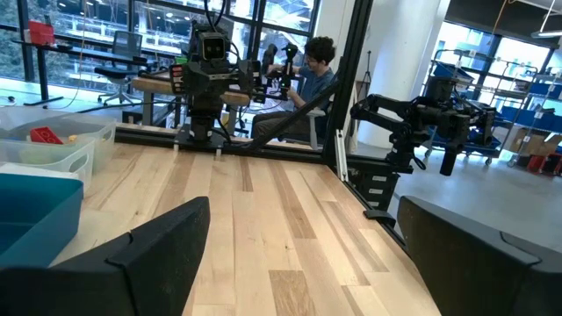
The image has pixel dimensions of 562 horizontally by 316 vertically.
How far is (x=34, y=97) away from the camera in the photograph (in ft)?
11.501

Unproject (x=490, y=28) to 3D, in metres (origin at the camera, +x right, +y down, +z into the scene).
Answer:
(3.159, -2.013, 4.279)

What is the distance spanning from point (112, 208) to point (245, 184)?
0.248 m

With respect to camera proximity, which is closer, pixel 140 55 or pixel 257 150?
pixel 257 150

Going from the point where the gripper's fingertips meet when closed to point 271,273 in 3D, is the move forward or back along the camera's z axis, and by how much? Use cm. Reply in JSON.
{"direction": "forward", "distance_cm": 25.2}

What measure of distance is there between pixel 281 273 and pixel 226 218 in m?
0.144

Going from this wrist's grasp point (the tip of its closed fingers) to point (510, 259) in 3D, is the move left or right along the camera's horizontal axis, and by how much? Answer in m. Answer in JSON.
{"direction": "right", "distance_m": 0.040}

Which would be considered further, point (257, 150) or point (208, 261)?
point (257, 150)

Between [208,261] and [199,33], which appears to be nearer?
[208,261]

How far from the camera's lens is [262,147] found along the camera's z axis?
0.797 meters

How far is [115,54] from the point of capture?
12.263 ft

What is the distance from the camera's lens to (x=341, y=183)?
0.709 meters

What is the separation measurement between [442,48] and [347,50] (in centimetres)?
434.7

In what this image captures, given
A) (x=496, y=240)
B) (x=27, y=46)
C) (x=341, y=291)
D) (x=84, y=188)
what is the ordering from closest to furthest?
(x=496, y=240) < (x=341, y=291) < (x=84, y=188) < (x=27, y=46)

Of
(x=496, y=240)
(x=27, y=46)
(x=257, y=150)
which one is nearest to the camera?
(x=496, y=240)

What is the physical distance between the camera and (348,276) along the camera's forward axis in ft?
1.245

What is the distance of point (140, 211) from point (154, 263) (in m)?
0.423

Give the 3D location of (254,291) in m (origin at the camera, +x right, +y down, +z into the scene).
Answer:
(-0.033, 0.152, 0.328)

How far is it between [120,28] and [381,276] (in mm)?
4556

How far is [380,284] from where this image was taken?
375 mm

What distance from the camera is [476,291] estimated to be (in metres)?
0.071

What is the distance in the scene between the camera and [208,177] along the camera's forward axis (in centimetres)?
60.3

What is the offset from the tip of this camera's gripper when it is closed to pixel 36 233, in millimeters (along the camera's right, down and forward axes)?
(-243, 50, 157)

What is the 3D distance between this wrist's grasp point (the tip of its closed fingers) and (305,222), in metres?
0.398

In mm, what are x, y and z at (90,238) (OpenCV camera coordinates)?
(-249, 100, 364)

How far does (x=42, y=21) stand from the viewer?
3557 mm

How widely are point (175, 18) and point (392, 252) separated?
431.2 centimetres
